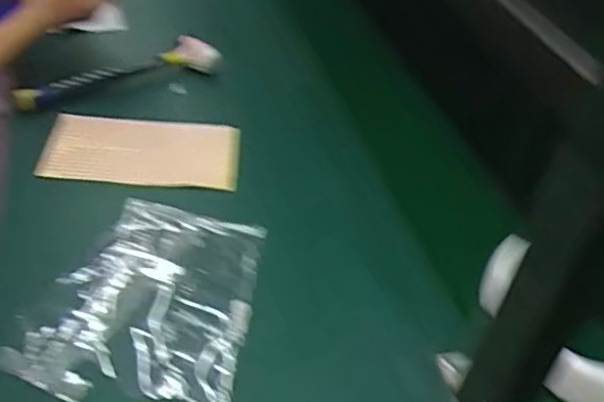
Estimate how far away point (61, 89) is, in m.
0.78
